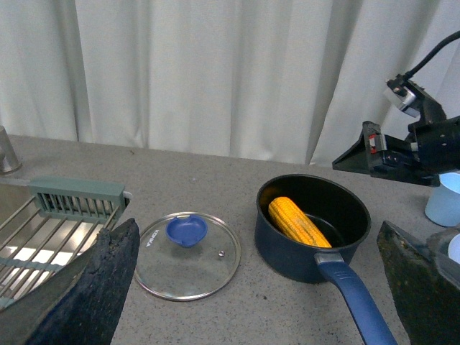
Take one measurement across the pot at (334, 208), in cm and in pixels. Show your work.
Actual size ≈ 12.6 cm
Edges: (315, 282), (369, 215)
Size in the image = √((369 − 315)² + (282 − 215)²) = 86 px
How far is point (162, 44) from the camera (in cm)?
58.4
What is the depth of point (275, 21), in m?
0.55
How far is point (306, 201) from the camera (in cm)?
52.4
